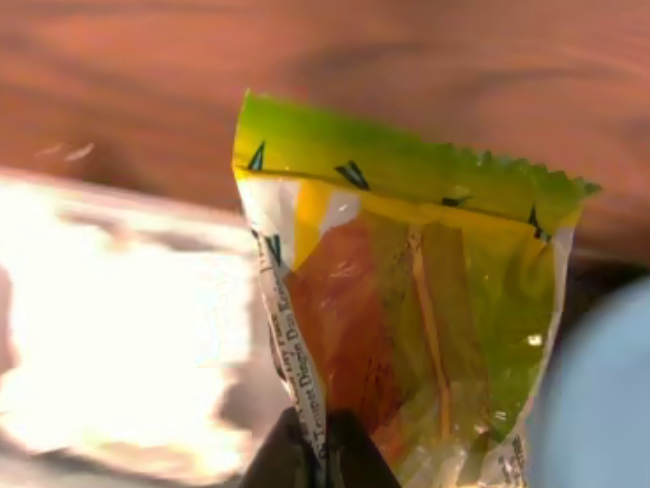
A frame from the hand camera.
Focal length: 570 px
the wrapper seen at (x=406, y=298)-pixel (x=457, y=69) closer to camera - the wrapper seen at (x=406, y=298)
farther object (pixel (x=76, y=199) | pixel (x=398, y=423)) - pixel (x=76, y=199)
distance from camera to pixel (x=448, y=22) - 14 in
